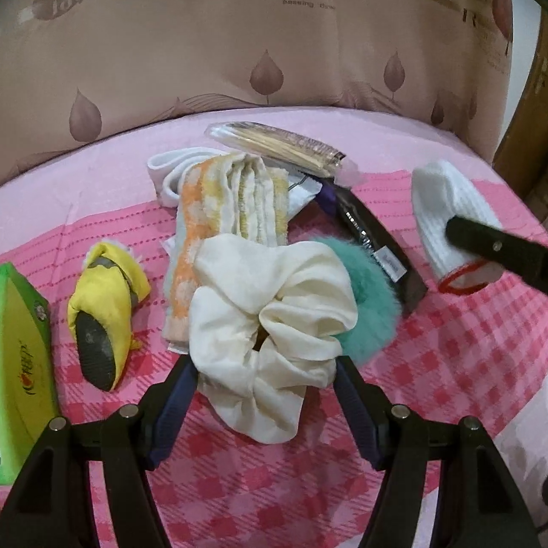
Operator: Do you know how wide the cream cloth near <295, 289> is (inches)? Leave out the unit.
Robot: 2.5
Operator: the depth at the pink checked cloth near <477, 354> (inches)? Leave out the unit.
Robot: 5.8
